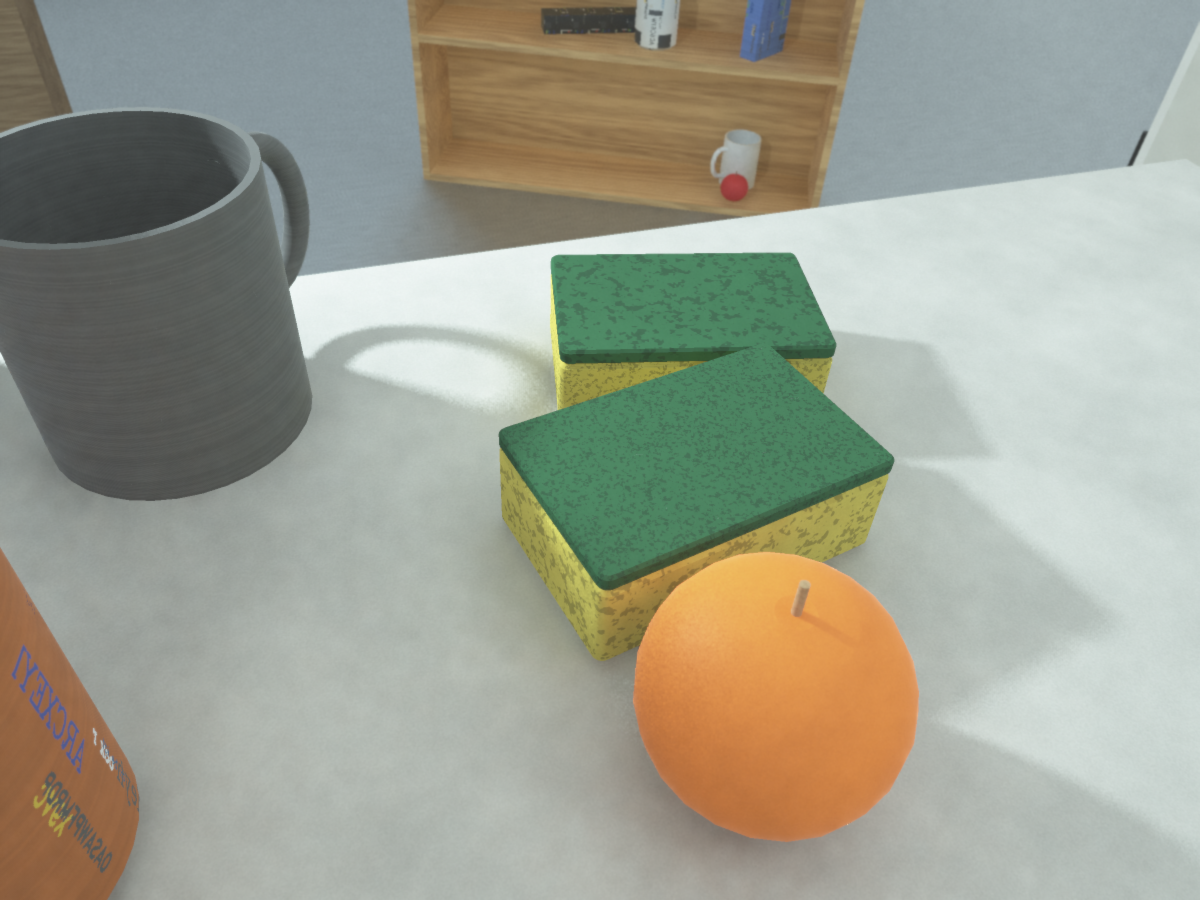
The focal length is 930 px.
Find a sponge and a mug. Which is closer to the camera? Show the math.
Sponge: at (677, 317), depth ~ 34.3 cm
Mug: at (157, 311), depth ~ 26.8 cm
Depths: 26.8 < 34.3
Answer: mug
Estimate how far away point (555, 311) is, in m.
0.35
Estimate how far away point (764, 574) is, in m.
0.22
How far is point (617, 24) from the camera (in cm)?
191.7
